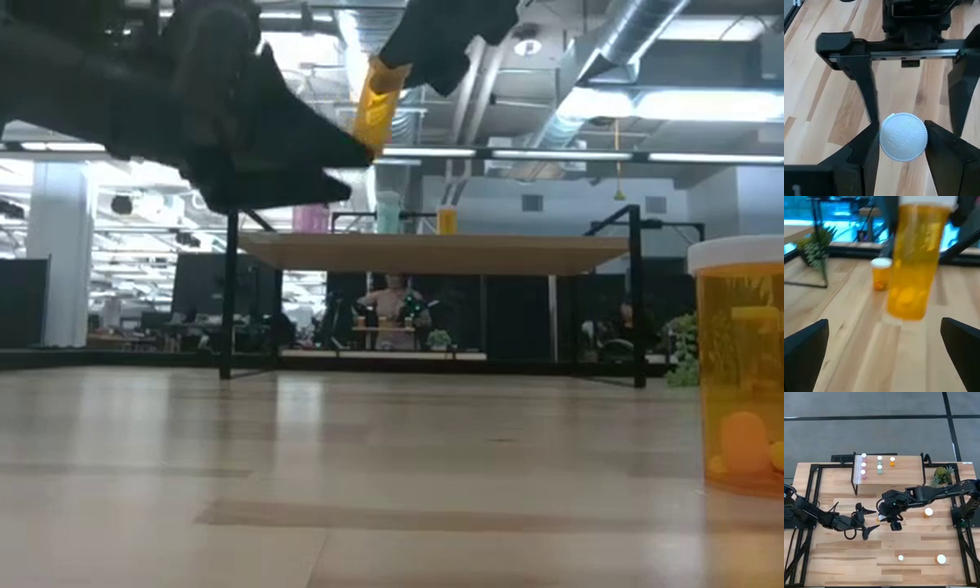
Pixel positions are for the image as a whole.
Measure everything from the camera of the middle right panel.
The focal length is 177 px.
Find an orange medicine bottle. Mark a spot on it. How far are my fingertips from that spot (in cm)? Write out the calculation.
Where the fingertips would meet: pixel (884, 326), depth ≈ 11.0 cm
Orange medicine bottle: pixel (916, 256), depth ≈ 8.5 cm
Ahead = object depth − fingertip depth = 8.5 − 11.0 = -2.5 cm
Right of the fingertips ≈ 1.3 cm
Down from the fingertips ≈ -3.8 cm
Straight-line distance = √(ahead² + right² + down²) = √((-2.5)² + 1.3² + (-3.8)²) = 4.7 cm
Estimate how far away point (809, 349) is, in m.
0.080
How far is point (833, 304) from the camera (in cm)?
37.5
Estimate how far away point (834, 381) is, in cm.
22.8
